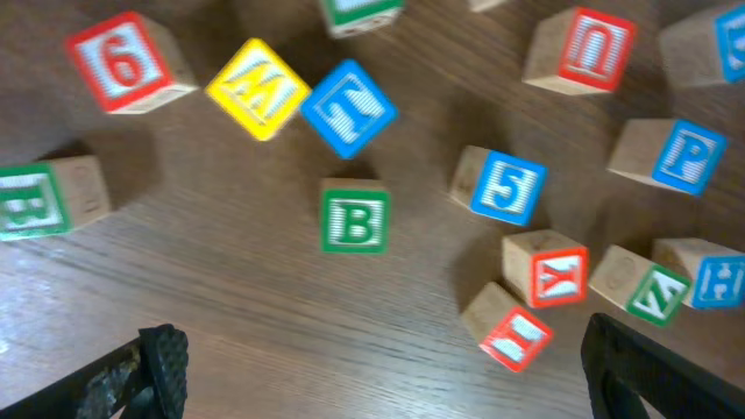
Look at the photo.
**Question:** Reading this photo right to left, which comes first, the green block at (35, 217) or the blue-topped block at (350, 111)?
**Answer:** the blue-topped block

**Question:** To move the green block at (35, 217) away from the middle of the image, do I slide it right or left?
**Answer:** left

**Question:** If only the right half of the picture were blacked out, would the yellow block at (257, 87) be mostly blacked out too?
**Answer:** no

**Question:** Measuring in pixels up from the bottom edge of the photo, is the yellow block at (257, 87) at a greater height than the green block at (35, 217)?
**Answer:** yes

